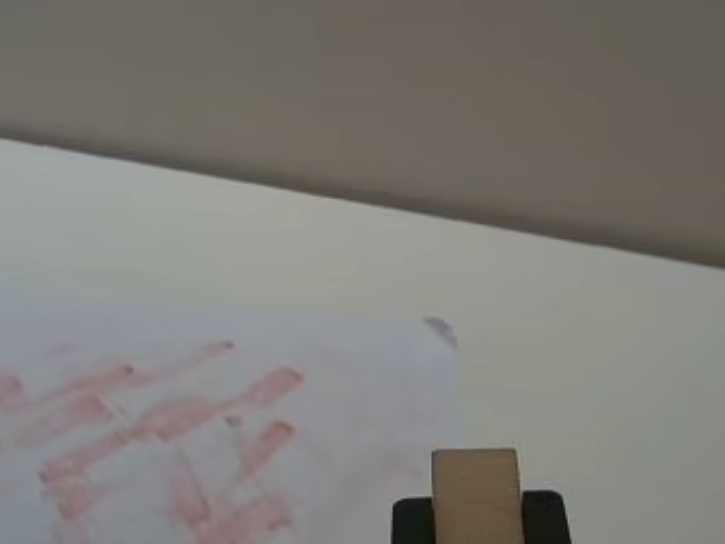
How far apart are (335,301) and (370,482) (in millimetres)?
91

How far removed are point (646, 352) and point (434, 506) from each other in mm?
182

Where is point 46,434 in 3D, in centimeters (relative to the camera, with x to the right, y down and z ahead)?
(-11.2, 5.9, 31.6)

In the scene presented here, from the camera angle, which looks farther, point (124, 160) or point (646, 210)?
point (124, 160)

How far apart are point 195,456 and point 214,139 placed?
181mm

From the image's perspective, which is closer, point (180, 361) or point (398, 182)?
point (180, 361)

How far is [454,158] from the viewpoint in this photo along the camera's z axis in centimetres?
38.0

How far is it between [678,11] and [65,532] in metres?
0.278

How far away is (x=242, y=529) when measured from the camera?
0.279 meters

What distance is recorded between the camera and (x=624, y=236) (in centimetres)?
36.8

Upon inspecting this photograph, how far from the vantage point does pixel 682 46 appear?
0.310m

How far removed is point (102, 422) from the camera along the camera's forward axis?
319 millimetres

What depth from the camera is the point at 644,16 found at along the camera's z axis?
309 millimetres

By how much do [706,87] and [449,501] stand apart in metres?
0.221

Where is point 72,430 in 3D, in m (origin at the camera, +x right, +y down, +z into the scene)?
(-0.104, 0.057, 0.316)

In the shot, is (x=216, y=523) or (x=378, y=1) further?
(x=378, y=1)

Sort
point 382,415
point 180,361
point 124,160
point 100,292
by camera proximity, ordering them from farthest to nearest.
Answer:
point 124,160 → point 100,292 → point 180,361 → point 382,415

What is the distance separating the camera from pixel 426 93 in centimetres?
36.7

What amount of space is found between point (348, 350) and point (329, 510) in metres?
0.072

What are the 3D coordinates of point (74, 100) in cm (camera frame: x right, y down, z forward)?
(-14.4, -8.6, 44.9)

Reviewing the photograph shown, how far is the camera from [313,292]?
363mm

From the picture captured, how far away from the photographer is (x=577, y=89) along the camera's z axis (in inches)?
13.26

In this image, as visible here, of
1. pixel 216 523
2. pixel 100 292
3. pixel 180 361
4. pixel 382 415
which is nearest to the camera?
pixel 216 523
